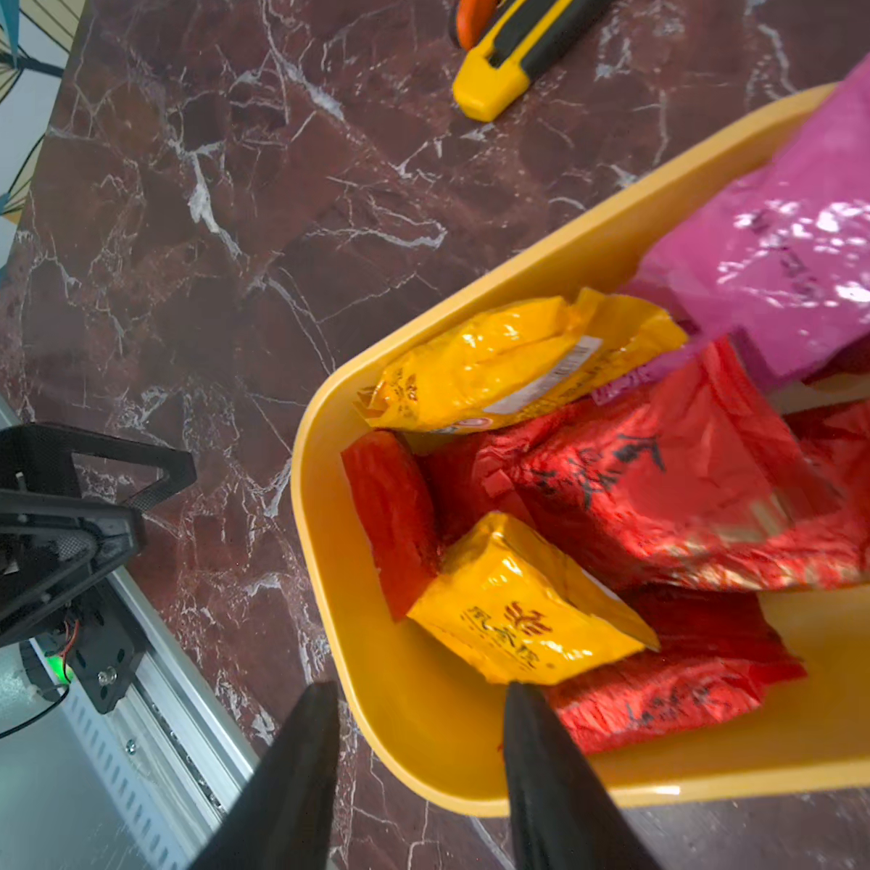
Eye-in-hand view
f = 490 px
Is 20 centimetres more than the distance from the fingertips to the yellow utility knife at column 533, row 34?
No.
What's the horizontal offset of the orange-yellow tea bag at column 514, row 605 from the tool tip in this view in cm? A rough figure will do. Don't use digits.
Three centimetres right.
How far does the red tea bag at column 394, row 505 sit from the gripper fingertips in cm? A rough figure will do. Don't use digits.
Eight centimetres.
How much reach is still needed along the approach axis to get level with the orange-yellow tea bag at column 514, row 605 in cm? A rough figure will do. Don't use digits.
Six centimetres.
